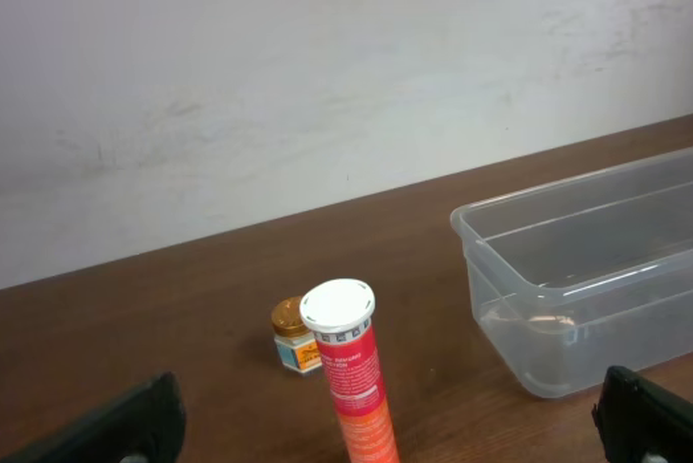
Applying a synthetic depth-of-field filter focused right near the lens, which would lose less detail, the white cap near (338, 303) or the small gold-lidded jar near (294, 337)?
Options: the small gold-lidded jar | the white cap
the white cap
If this photo were flipped top-to-bottom, on which side of centre would the container near (600, 304) be: right or left?
Options: right | left
right
Would shoving the container near (600, 304) rightward bring it closer to the middle of the picture?
Options: no | yes
no
